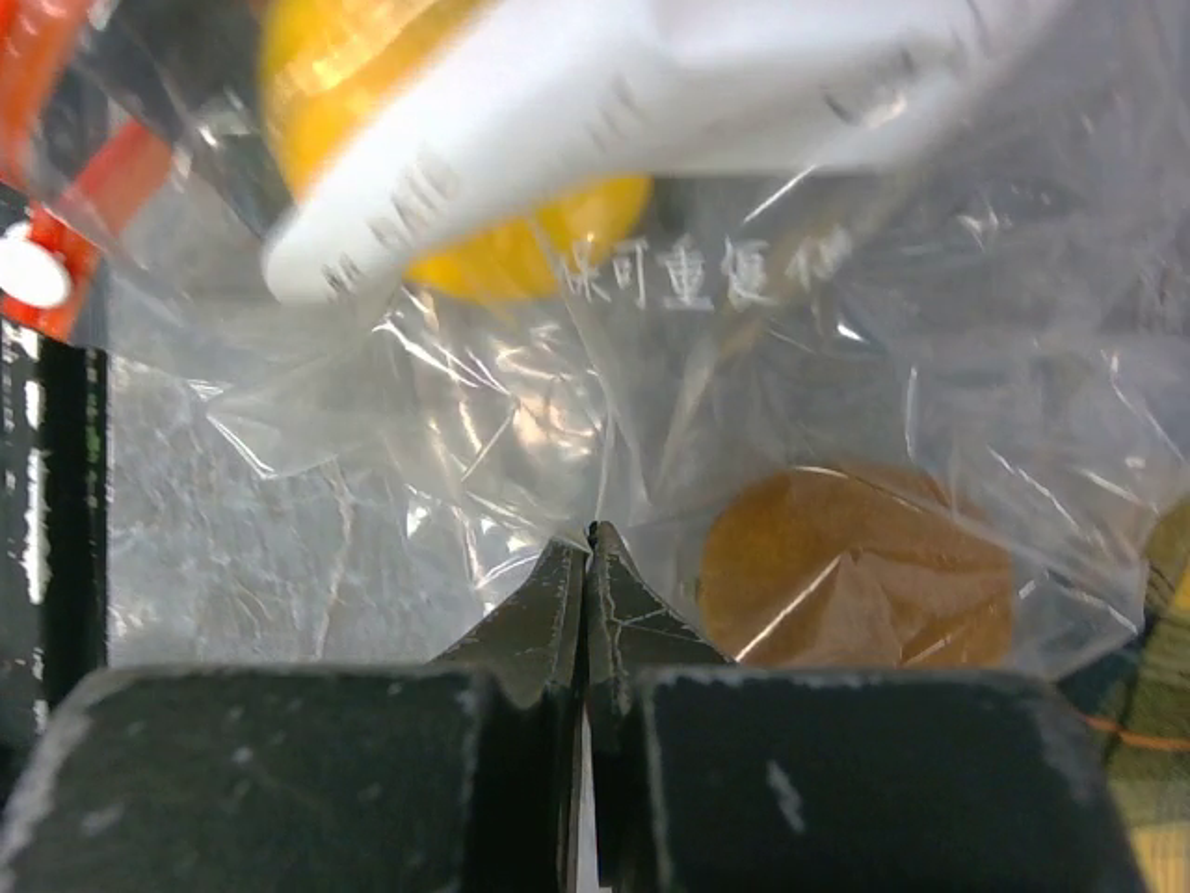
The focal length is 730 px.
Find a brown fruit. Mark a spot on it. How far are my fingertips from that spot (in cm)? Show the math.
Where the fingertips would meet: pixel (585, 531), depth ~ 14.9 cm
Brown fruit: pixel (828, 572), depth ~ 17.8 cm
Forward = object depth - fingertip depth = 17.8 - 14.9 = 2.9 cm
Right of the fingertips ~ 5.9 cm
Down from the fingertips ~ 1.3 cm
Distance = sqrt(forward**2 + right**2 + down**2) = sqrt(2.9**2 + 5.9**2 + 1.3**2) = 6.7 cm
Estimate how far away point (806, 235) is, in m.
0.177
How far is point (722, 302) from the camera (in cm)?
18.2
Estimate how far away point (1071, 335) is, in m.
0.178
